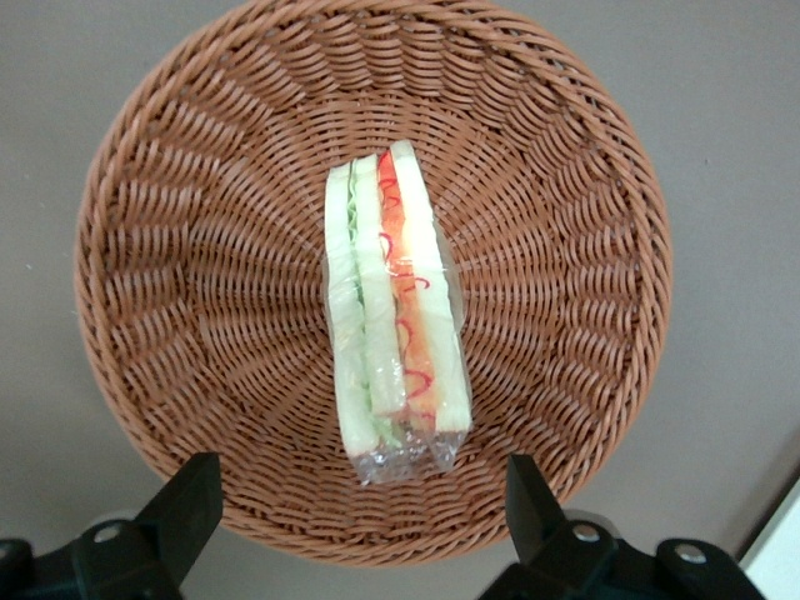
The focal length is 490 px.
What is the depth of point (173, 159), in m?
0.244
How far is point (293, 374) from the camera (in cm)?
28.8
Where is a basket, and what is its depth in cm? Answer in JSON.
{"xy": [188, 250], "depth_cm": 27.6}
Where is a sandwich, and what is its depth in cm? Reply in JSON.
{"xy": [390, 313], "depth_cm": 19.0}
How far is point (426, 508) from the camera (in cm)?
27.7
